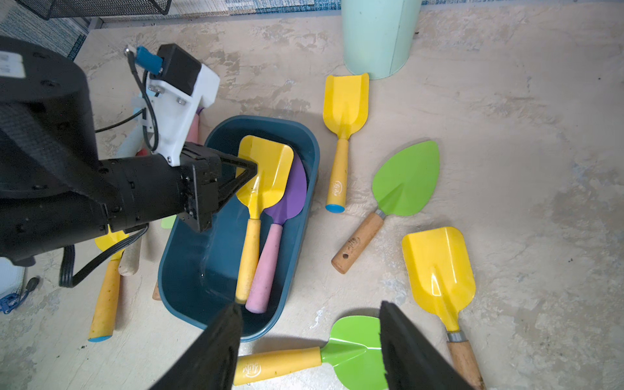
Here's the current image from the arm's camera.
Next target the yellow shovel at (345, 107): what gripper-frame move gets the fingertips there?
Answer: 5.6 centimetres to the right, then 4.6 centimetres up, then 30.1 centimetres forward
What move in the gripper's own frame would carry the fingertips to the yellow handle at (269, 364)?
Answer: 4.5 centimetres to the left, then 18.8 centimetres down, then 8.0 centimetres forward
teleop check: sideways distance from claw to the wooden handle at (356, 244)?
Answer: 5.7 centimetres to the right
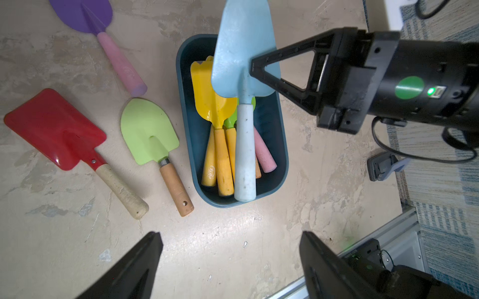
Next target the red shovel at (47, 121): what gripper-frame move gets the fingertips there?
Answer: 23.9 centimetres to the left, then 1.5 centimetres up, then 14.4 centimetres forward
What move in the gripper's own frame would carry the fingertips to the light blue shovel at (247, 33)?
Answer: 1.5 centimetres to the right, then 10.5 centimetres up, then 12.3 centimetres forward
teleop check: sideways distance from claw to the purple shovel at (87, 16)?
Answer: 21.2 centimetres to the left
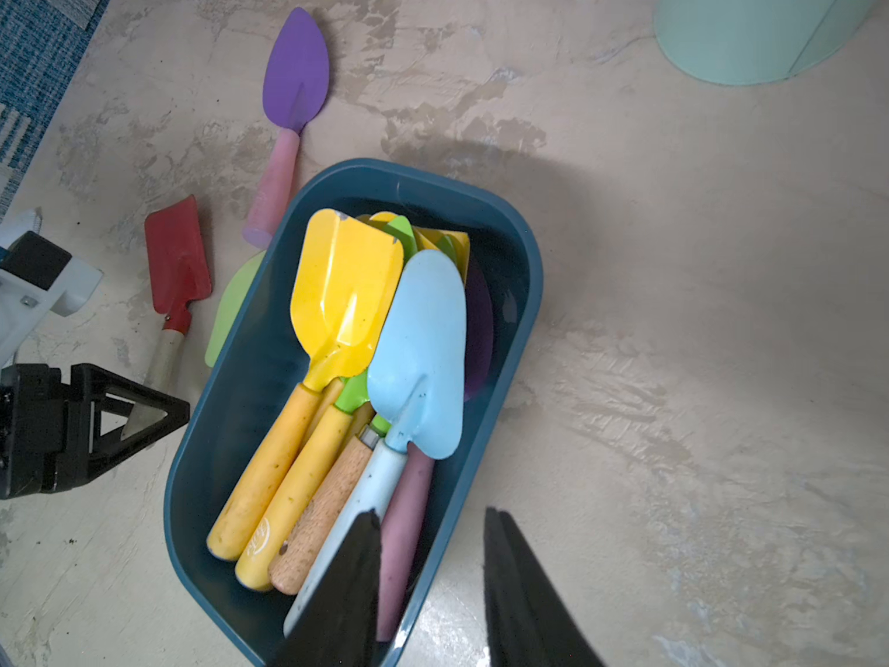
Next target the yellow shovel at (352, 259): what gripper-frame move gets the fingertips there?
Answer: 4.7 centimetres to the left, then 0.9 centimetres up, then 16.1 centimetres forward
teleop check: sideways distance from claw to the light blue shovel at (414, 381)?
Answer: 0.9 centimetres to the left
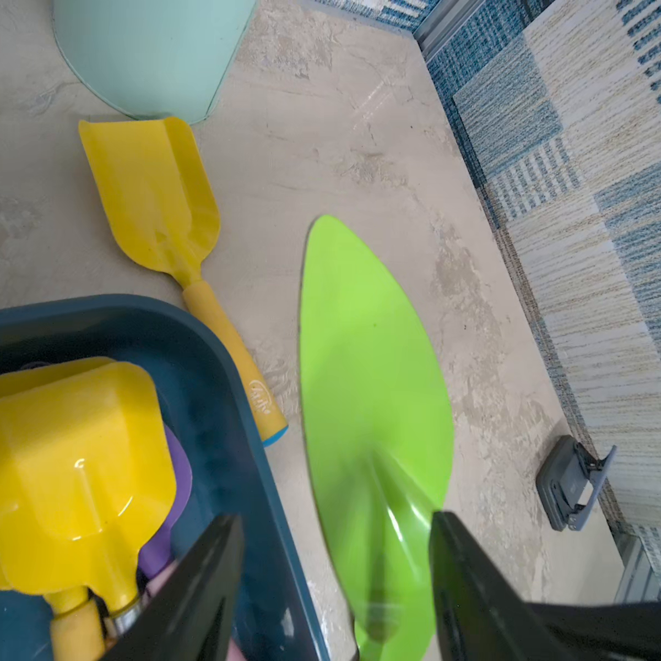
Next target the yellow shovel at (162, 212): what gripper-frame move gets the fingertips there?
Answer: 11.0 centimetres to the left, then 4.0 centimetres up, then 17.6 centimetres forward
